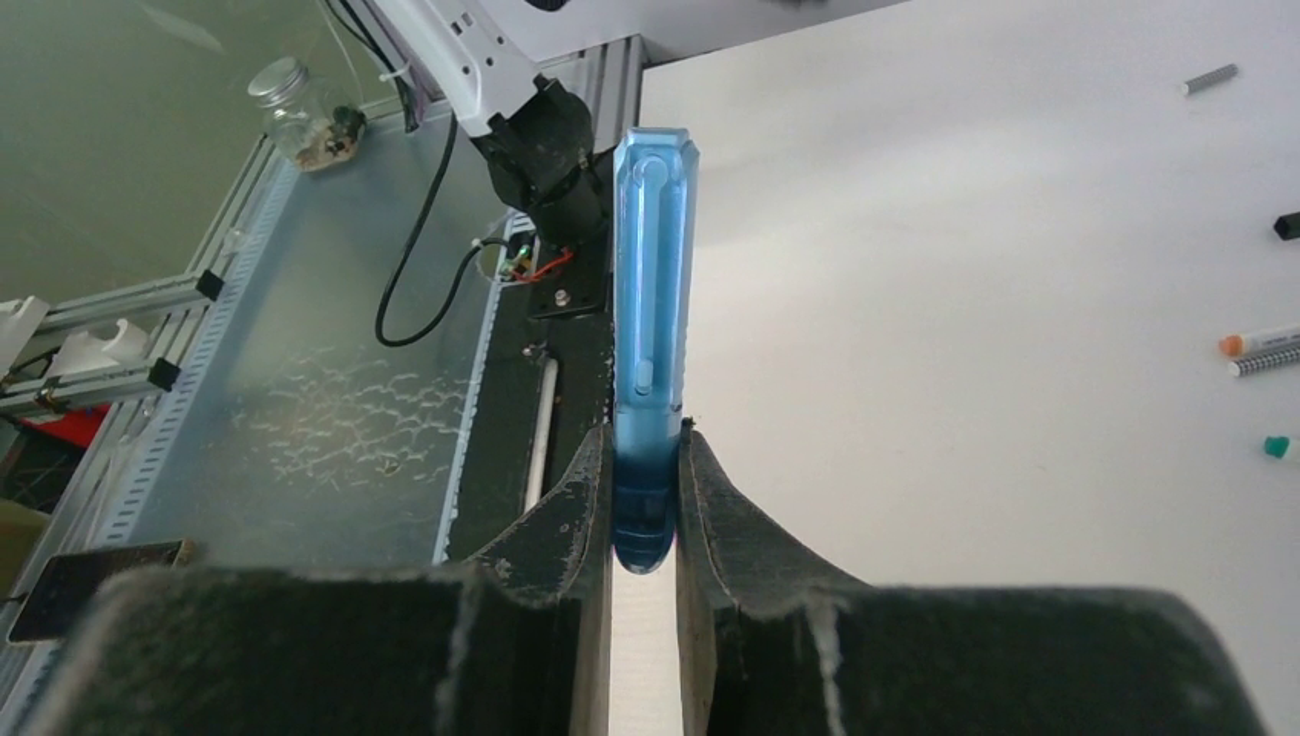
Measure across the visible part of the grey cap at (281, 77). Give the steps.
Real size ≈ 6.7 cm
Edges: (256, 100), (300, 62)
Size in pixels = √((300 - 256)² + (100 - 62)²) = 58 px
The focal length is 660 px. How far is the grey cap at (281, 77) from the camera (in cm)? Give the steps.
Distance from the camera = focal length × real size / size in pixels = 660 × 6.7 / 58 = 76.2 cm
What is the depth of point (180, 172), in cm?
131.9
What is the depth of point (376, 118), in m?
0.87
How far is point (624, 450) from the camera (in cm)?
12.3
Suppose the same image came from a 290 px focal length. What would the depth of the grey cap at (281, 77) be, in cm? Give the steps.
Distance from the camera = focal length × real size / size in pixels = 290 × 6.7 / 58 = 33.5 cm
